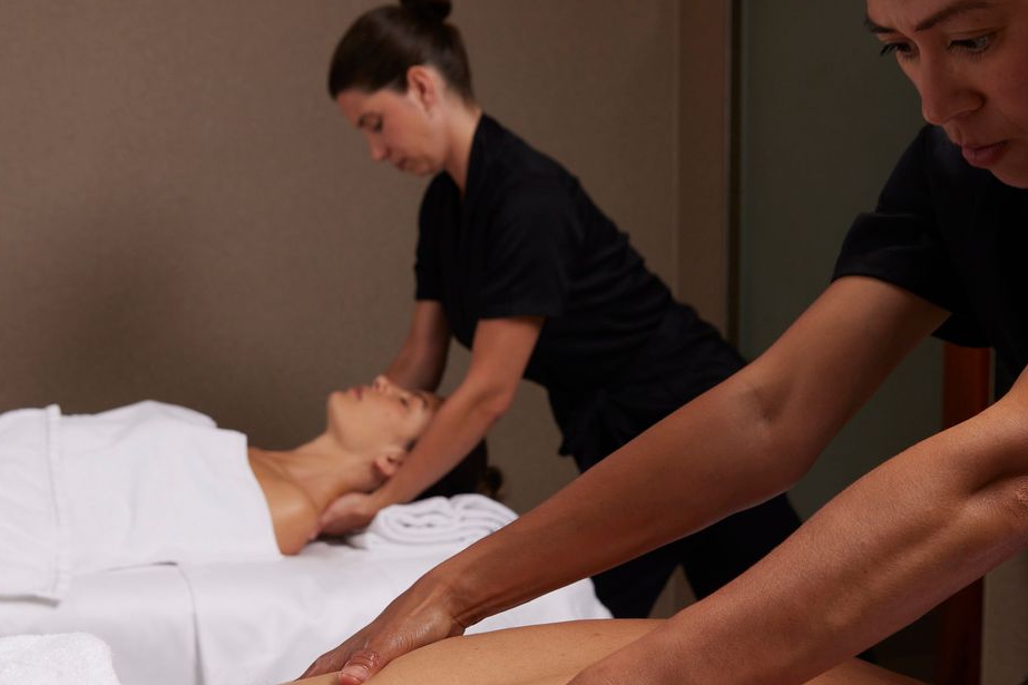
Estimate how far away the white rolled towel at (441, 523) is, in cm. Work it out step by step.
Endpoints: (349, 537), (511, 522)
Physical size ≈ 26.9 cm
Size in the image = sqrt((511 - 349)^2 + (537 - 522)^2) = 163 px
Focal length ≈ 1460 px
Distance = focal length * physical size / size in the image = 1460 * 26.9 / 163 = 240.9 cm
